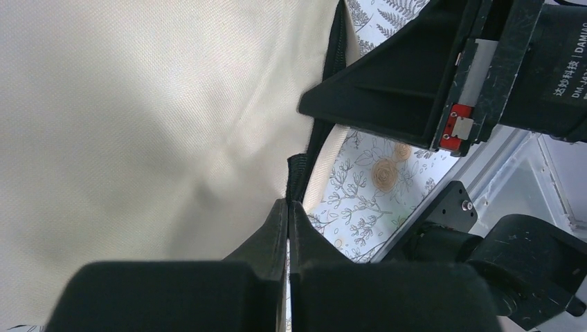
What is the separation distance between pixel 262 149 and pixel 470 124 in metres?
0.120

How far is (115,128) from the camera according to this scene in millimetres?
157

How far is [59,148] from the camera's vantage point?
0.147m

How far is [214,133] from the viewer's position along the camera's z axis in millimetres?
184

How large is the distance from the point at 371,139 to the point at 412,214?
0.111 m

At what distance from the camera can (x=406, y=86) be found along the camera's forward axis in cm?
15.9

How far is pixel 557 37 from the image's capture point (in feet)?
0.409

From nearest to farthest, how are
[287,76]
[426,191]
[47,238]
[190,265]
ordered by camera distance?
[190,265] → [47,238] → [287,76] → [426,191]

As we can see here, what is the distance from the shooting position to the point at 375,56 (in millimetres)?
166

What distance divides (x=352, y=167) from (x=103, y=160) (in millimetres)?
236

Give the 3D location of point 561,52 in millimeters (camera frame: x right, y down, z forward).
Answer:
(112, -49, 124)

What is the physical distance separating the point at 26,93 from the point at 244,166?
4.54 inches

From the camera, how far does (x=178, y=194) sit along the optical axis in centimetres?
18.2

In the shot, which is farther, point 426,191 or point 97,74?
point 426,191

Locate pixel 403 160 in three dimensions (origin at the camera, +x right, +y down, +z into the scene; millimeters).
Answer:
(131, -10, 358)

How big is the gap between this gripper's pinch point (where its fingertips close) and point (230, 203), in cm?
6.4

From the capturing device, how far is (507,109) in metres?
0.142

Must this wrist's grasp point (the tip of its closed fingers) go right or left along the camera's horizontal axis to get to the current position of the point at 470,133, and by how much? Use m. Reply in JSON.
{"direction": "right", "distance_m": 0.079}

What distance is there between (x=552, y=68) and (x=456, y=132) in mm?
47

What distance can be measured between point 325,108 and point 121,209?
132mm

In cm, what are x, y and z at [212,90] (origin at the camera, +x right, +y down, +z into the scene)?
(-4.9, -4.7, 17.7)

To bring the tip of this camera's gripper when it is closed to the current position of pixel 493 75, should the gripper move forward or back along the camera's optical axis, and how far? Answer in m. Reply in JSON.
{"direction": "back", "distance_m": 0.025}

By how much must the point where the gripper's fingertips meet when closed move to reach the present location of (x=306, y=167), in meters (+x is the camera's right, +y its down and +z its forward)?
(0.010, -0.020, 0.039)

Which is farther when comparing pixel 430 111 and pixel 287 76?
pixel 287 76

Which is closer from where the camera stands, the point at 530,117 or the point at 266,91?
the point at 530,117

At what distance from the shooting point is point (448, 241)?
0.316m

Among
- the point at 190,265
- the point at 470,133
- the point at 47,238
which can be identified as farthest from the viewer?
the point at 47,238
